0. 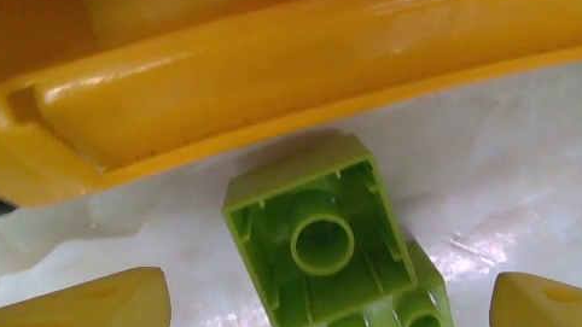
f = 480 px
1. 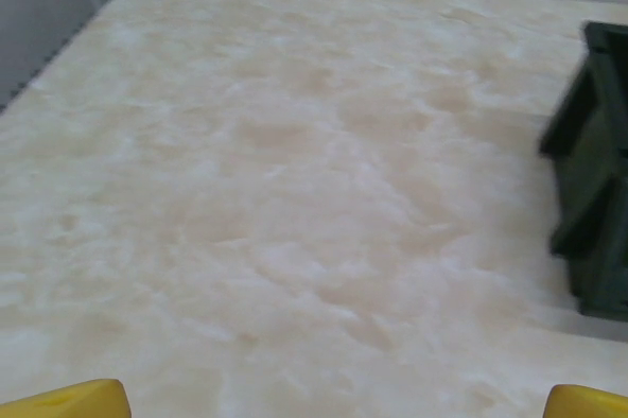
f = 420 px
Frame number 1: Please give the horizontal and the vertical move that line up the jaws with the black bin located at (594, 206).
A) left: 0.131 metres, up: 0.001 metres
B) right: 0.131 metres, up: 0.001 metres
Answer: B
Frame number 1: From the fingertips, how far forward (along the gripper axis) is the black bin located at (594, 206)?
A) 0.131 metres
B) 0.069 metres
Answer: A
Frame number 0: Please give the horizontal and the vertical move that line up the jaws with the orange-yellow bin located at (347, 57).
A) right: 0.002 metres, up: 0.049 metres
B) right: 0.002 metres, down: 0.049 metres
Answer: A
